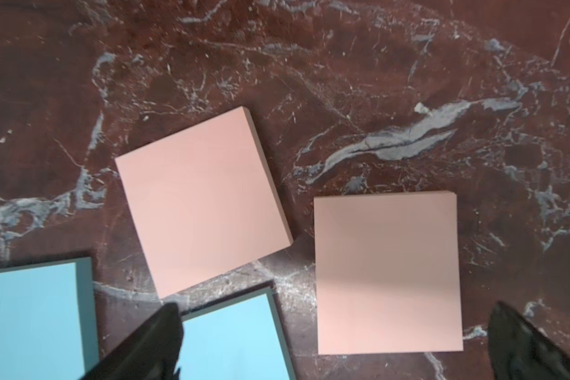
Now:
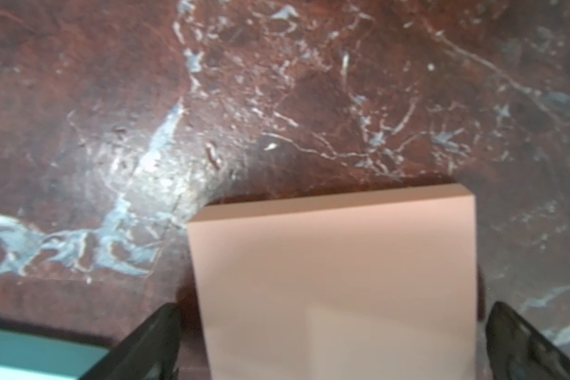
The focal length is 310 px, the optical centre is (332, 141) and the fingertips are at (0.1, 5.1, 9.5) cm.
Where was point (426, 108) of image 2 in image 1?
[211, 74]
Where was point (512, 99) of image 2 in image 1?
[249, 55]
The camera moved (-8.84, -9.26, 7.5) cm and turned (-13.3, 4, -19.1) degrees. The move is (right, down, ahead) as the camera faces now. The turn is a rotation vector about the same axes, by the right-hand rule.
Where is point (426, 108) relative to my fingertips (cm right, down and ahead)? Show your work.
Match in image 1: (211, 74)
Lens distortion: small
With the camera's turn undone = (211, 74) rotated by (13.3, -4, 19.1) degrees = (218, -55)
Disparity in x = 218 - 426 = -208 px
Pixels from centre = 218 - 332 = -114 px
Depth = (focal length * move right - pixels from centre * move ahead) / disparity = (310 * (-8.84) - (-114) * 7.5) / (-208) = (-2740.4 - (-855)) / (-208) = -1885.4 / (-208) = 9.1 cm
Right of the camera = (x - centre x) * depth / focal length = (426 - 332) * 9.1 / 310 = 2.8 cm
Down from the camera = (y - centre y) * depth / focal length = (108 - 141) * 9.1 / 310 = -1.0 cm
Offset = (right, down, depth) - fingertips = (2.8, -1.0, 9.1) - (0.1, 5.1, 9.5) = (2.7, -6.1, -0.4) cm
Between the fingers? no
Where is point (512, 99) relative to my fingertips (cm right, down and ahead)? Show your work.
Match in image 1: (249, 55)
Lens distortion: small
With the camera's turn undone = (249, 55) rotated by (13.3, -4, 19.1) degrees = (265, -61)
Disparity in x = 265 - 512 = -247 px
Pixels from centre = 265 - 332 = -67 px
Depth = (focal length * move right - pixels from centre * move ahead) / disparity = (310 * (-8.84) - (-67) * 7.5) / (-247) = (-2740.4 - (-502.5)) / (-247) = -2237.9 / (-247) = 9.1 cm
Right of the camera = (x - centre x) * depth / focal length = (512 - 332) * 9.1 / 310 = 5.3 cm
Down from the camera = (y - centre y) * depth / focal length = (99 - 141) * 9.1 / 310 = -1.2 cm
Offset = (right, down, depth) - fingertips = (5.3, -1.2, 9.1) - (0.1, 5.1, 9.5) = (5.2, -6.3, -0.4) cm
Between the fingers? no
